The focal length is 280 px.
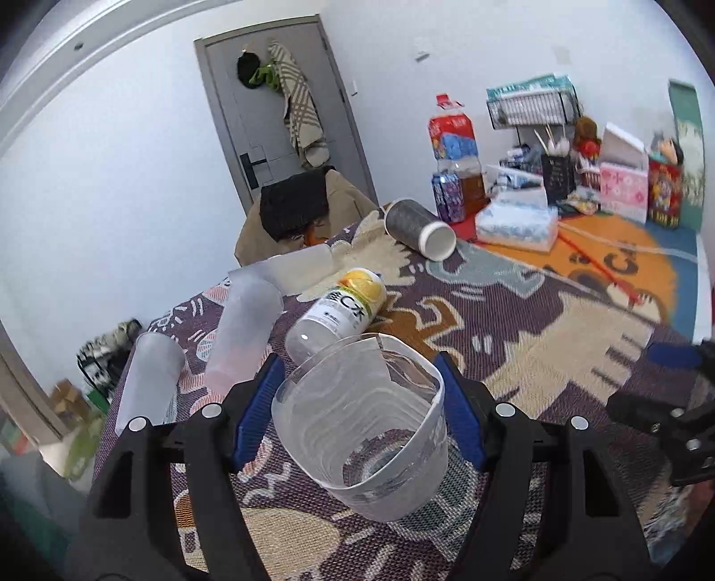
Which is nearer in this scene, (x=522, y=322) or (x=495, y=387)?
(x=495, y=387)

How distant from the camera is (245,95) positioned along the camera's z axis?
130.6 centimetres

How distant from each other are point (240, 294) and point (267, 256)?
28.94 inches

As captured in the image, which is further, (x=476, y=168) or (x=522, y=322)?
(x=476, y=168)

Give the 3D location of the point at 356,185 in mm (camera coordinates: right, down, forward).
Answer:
(-3, -707, 1838)

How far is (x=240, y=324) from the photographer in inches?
12.50

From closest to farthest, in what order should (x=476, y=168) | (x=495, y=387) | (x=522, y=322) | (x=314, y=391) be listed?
(x=314, y=391)
(x=495, y=387)
(x=522, y=322)
(x=476, y=168)

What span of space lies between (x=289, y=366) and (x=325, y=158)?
1.541m

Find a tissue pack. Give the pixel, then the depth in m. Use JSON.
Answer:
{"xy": [518, 221], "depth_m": 0.383}

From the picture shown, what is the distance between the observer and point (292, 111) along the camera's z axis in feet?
4.525

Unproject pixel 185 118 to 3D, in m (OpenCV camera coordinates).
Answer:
(-1.054, -1.030, 1.201)

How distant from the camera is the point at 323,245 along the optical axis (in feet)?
1.619

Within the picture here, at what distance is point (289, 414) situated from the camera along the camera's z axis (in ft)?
0.375

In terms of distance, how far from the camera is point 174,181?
4.330 feet

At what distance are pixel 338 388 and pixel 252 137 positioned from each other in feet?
5.752

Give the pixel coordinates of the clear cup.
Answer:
(362,424)

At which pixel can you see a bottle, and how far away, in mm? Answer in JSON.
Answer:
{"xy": [339, 313], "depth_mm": 278}

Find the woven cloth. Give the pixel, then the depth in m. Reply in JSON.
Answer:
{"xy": [513, 357], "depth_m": 0.225}

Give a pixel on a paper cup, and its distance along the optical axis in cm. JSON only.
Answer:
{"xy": [418, 223], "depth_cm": 43.4}

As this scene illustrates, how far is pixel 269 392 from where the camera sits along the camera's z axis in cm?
9.6

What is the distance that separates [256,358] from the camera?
0.992 ft

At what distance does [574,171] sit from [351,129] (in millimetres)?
1539
